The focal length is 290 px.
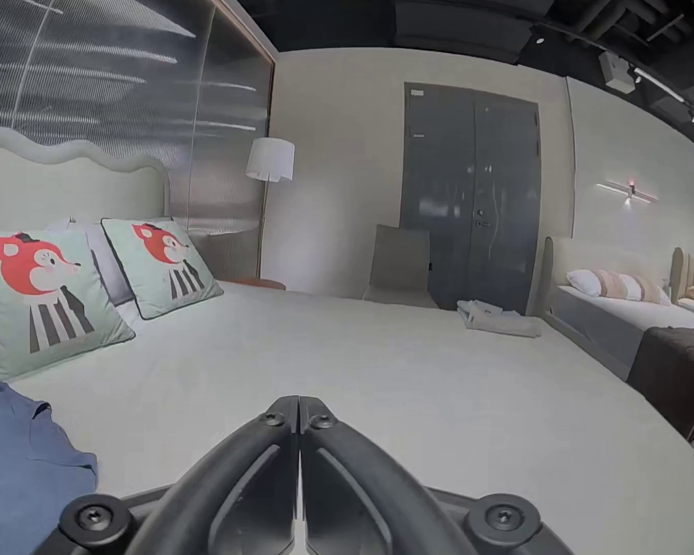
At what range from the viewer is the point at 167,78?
1228mm

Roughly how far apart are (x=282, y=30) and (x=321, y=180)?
197.2cm

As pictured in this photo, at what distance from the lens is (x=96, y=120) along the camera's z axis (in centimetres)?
84.5

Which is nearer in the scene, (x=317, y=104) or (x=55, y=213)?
(x=55, y=213)

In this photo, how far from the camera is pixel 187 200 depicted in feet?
5.441

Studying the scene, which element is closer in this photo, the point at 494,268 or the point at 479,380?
the point at 479,380

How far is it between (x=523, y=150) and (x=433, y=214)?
3.919 ft

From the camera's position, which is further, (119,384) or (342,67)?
(342,67)

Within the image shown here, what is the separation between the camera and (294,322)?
925mm

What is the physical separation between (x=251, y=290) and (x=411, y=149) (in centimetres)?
214.8

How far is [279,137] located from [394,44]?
160.4 cm

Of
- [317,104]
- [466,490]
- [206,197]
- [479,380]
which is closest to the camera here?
[466,490]

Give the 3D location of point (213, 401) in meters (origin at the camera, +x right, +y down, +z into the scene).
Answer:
(-0.236, 0.229, 0.462)

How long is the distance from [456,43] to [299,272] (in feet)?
9.460

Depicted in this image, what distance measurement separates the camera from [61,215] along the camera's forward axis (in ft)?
2.353

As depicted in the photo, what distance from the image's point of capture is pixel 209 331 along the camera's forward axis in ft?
2.536

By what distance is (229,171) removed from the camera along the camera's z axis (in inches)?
84.15

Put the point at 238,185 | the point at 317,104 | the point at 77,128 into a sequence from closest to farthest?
the point at 77,128, the point at 238,185, the point at 317,104

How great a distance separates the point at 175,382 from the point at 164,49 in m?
1.831

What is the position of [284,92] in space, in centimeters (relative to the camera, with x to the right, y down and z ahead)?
(-61.4, -197.4, 265.1)

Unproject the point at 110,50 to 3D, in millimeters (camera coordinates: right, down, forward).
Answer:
(-1082, -1104, 781)

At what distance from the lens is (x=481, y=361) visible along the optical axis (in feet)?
2.446

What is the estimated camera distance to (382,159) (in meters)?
2.659
